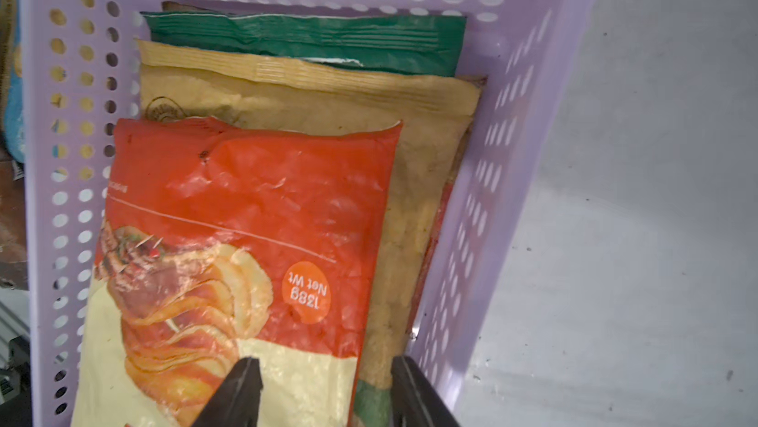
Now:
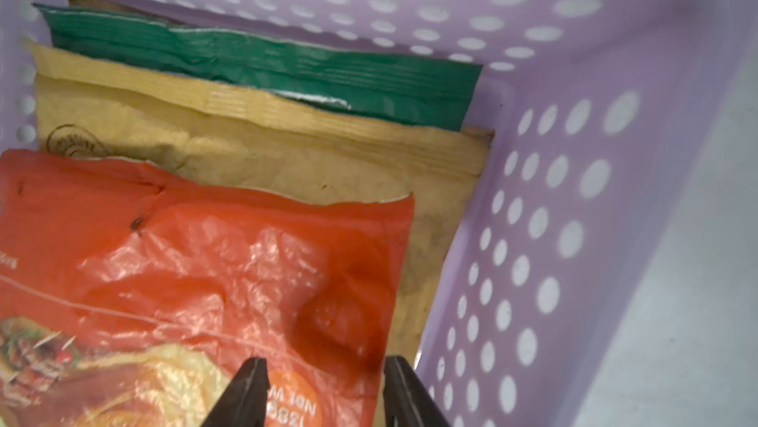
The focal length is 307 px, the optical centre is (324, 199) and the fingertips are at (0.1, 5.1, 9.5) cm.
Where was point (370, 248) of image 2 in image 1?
[366, 163]
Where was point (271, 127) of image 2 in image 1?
[302, 88]
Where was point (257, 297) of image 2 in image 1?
[285, 207]
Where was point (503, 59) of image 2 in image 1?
[483, 9]
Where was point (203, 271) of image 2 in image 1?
[247, 188]
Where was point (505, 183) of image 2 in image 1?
[494, 119]
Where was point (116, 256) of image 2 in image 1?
[190, 179]
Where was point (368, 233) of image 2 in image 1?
[365, 152]
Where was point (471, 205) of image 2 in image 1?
[470, 143]
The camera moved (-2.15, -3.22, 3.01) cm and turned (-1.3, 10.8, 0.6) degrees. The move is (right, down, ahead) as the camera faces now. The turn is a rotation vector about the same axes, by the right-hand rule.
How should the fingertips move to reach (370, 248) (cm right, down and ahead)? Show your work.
Match in image 1: (366, 163)
Lens distortion: small
Corrected for the turn = (366, 163) rotated by (1.3, -10.8, -0.6) degrees = (307, 156)
Parallax in y = 156 - 248 = -92 px
Pixels from centre = 156 - 199 = -43 px
Depth = (focal length * move down - pixels from centre * move ahead) / parallax = (307 * (-3.22) - (-43) * 3.01) / (-92) = (-988.54 - (-129.43)) / (-92) = -859.11 / (-92) = 9.3 cm
Right of the camera = (x - centre x) * depth / focal length = (370 - 324) * 9.3 / 307 = 1.4 cm
Down from the camera = (y - centre y) * depth / focal length = (248 - 199) * 9.3 / 307 = 1.5 cm
Offset = (right, down, depth) - fingertips = (1.4, 1.5, 9.3) - (0.1, 5.1, 9.5) = (1.3, -3.6, -0.2) cm
If I closed now, would that point be between the fingertips? no
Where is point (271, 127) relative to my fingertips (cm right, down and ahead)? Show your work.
Match in image 1: (302, 88)
Lens distortion: small, but non-square pixels can throw off triangulation
Depth: about 13.6 cm
Right of the camera: about -2.3 cm
Down from the camera: about -3.0 cm
Offset = (right, down, depth) - fingertips = (-2.3, -3.0, 13.6) - (0.1, 5.1, 9.5) = (-2.4, -8.1, 4.1) cm
If I closed now, would that point be between the fingertips? no
